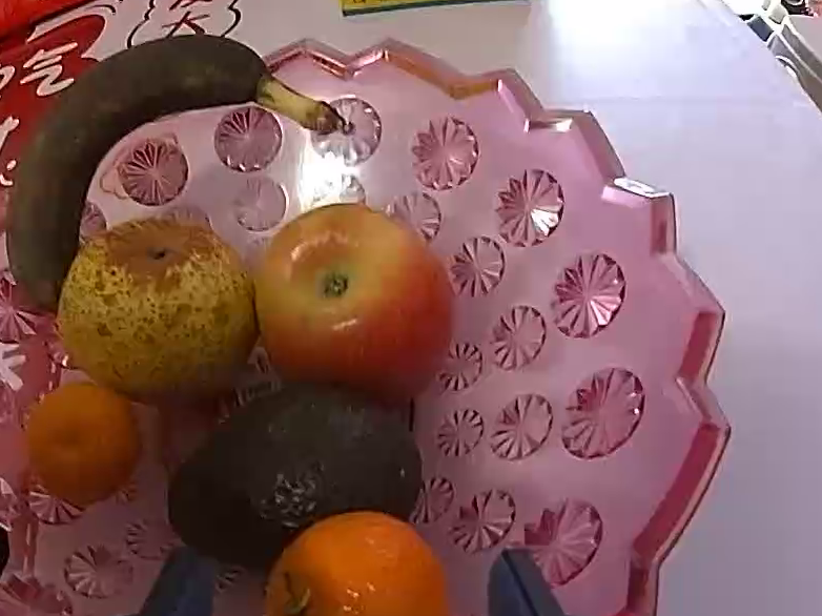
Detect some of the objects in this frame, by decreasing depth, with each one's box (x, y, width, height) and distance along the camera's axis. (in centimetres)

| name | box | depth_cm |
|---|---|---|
| brown banana | [6, 35, 337, 276] | 21.6 |
| yellow brown pear | [58, 219, 200, 183] | 19.5 |
| red apple | [254, 204, 198, 200] | 19.5 |
| orange fruit | [24, 382, 117, 125] | 19.0 |
| dark avocado | [168, 385, 254, 185] | 17.0 |

